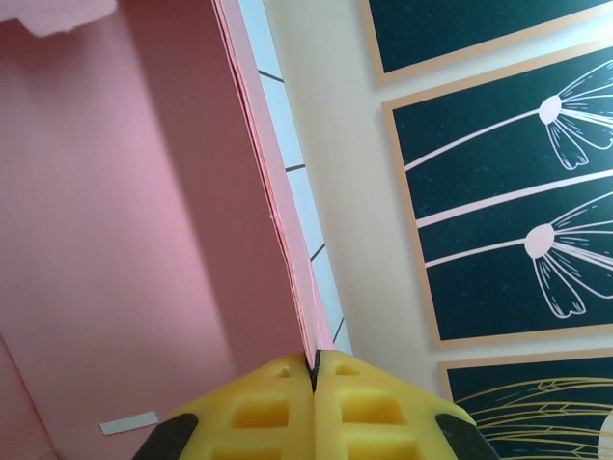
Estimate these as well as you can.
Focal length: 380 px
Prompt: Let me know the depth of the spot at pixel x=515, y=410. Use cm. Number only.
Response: 50.3

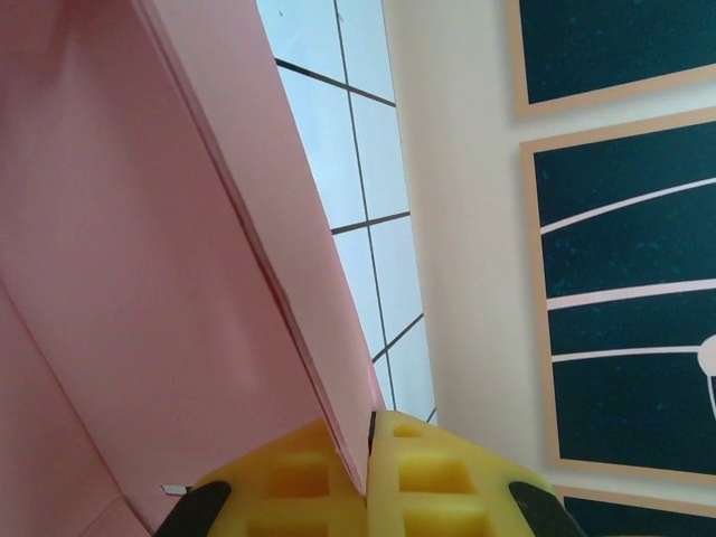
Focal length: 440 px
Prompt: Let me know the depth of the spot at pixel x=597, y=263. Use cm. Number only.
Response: 40.0

